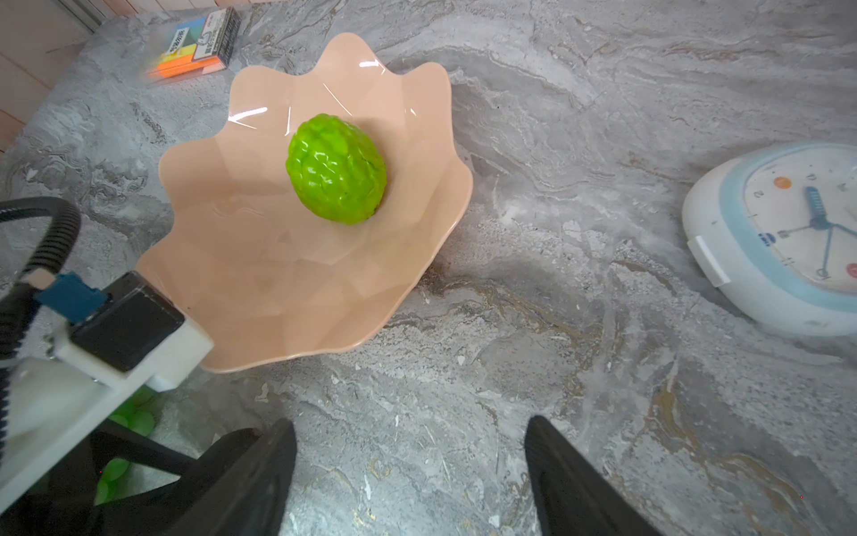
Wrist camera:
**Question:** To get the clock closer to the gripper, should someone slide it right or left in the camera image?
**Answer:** Left.

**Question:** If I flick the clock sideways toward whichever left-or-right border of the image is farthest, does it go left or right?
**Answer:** Left.

